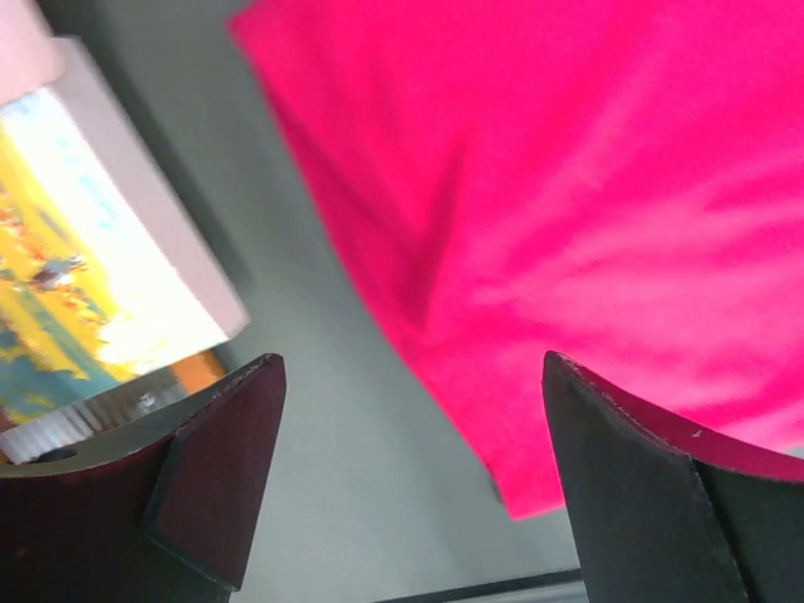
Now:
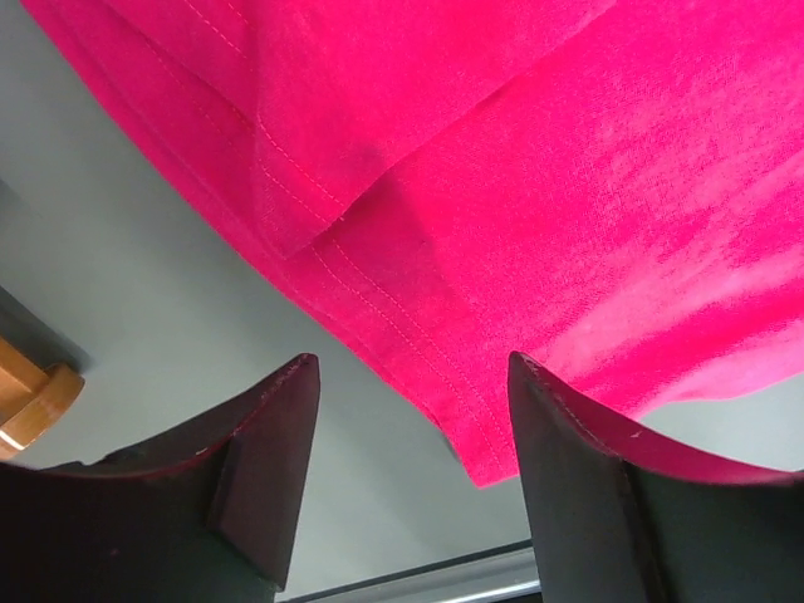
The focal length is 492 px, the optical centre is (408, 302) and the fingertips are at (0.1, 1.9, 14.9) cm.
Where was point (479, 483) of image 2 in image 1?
[515, 514]
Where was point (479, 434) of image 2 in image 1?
[522, 474]
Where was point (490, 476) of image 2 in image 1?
[526, 508]
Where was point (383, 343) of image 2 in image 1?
[465, 406]
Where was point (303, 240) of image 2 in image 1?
[446, 337]
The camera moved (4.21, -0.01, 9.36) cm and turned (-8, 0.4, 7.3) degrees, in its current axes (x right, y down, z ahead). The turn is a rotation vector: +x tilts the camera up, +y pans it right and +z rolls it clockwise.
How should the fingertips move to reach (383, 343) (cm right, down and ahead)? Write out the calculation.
In image 1: (465, 406)
Lens distortion: small
With the camera's turn undone = (465, 406) rotated by (8, -0.4, -7.3) degrees = (469, 328)
Shift in x = 469 - 383 = 86 px
Pixels from centre = 469 - 408 = 61 px
Depth = (focal length * move right - pixels from centre * move ahead) / shift = (492 * 4.21 - 61 * 9.36) / 86 = (2071.32 - 570.96) / 86 = 1500.36 / 86 = 17.4 cm
Right of the camera = (x - centre x) * depth / focal length = (383 - 408) * 17.4 / 492 = -0.9 cm
Down from the camera = (y - centre y) * depth / focal length = (343 - 302) * 17.4 / 492 = 1.4 cm
From the fingertips = (right, down, depth) - fingertips = (-0.9, 1.4, 17.4) - (0.1, 1.9, 14.9) = (-1.0, -0.5, 2.5) cm
If I closed now, would that point be between the fingertips? no
